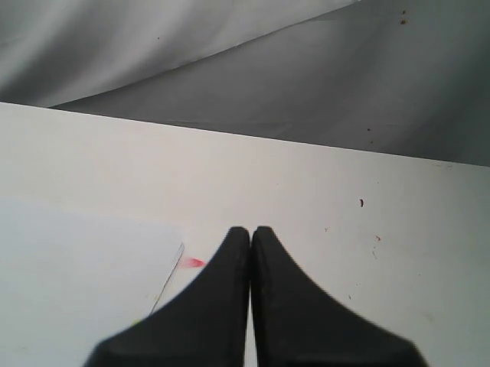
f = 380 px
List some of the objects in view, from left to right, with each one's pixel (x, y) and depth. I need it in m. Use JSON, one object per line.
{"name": "gray fabric sheet", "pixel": [53, 53], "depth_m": 0.908}
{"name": "white paper sheet", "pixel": [70, 282], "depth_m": 0.408}
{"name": "gray fabric sheet", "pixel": [411, 78], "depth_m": 0.797}

